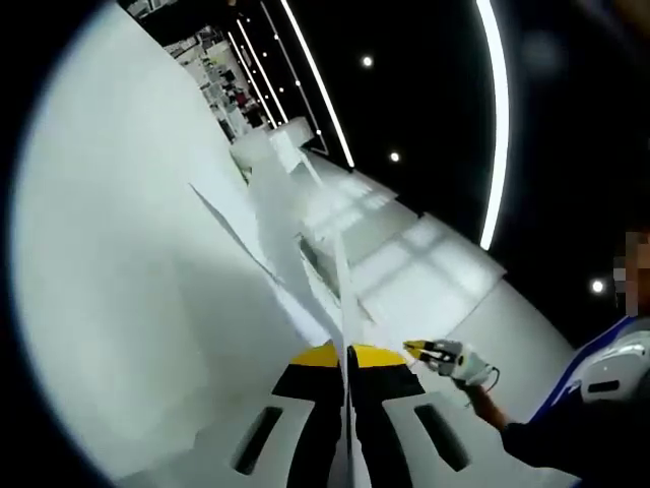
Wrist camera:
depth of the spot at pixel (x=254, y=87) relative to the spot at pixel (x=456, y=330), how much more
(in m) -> around 2.86 m
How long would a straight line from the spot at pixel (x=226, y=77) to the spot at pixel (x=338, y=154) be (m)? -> around 4.44 m
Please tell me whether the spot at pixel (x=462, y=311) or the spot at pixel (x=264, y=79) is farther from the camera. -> the spot at pixel (x=264, y=79)
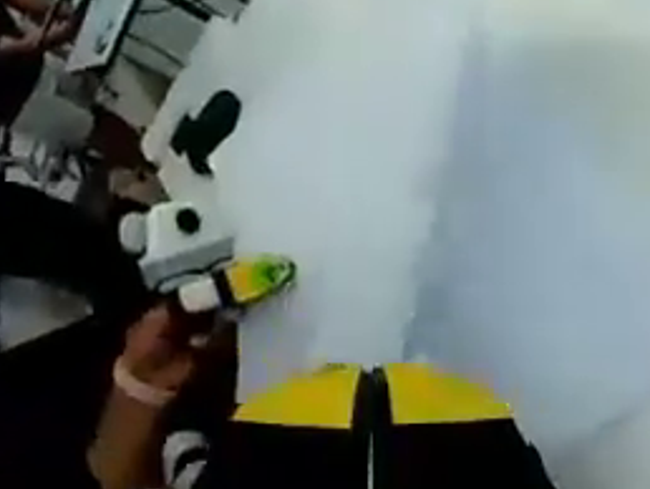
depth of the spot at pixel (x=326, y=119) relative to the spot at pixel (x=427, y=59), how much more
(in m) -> around 0.08 m
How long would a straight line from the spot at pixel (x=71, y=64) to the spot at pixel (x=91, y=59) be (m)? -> around 0.19 m
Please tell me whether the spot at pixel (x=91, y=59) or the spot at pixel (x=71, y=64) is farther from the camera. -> the spot at pixel (x=71, y=64)
